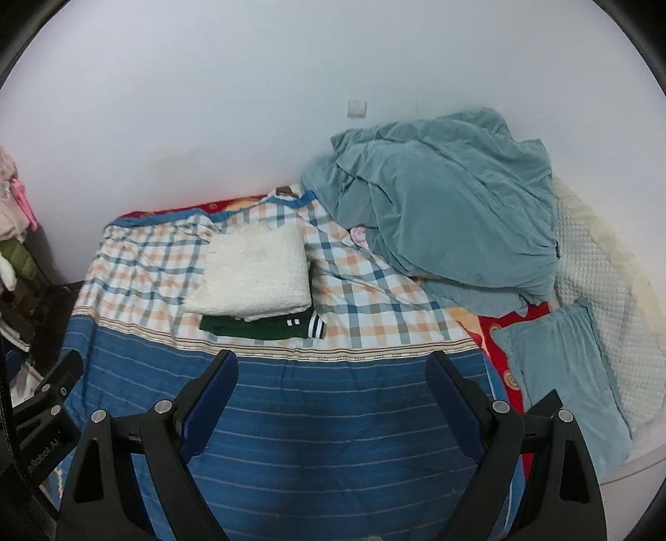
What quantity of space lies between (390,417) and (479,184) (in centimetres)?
84.1

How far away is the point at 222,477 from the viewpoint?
464 millimetres

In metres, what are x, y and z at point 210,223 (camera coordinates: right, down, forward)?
(-0.539, -0.274, 1.037)

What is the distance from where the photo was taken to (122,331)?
681 millimetres

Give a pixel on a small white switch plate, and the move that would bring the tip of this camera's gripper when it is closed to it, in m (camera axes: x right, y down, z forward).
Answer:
(357,109), offset (0.120, -0.831, 0.831)

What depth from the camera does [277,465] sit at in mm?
514

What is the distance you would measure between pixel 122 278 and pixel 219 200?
2.040ft

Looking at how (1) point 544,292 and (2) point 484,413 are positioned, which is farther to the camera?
(1) point 544,292

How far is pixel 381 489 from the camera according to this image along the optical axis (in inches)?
18.49

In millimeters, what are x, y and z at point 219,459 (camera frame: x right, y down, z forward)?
(-287, 452, 499)

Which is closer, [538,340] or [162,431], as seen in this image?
[162,431]

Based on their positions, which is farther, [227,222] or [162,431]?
[227,222]

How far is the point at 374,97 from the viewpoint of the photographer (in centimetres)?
91.6

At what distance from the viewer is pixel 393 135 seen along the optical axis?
89.0 centimetres

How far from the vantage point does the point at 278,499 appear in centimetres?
44.8

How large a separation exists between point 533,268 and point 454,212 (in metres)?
0.382

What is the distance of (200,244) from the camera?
3.194ft

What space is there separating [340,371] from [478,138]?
103.7cm
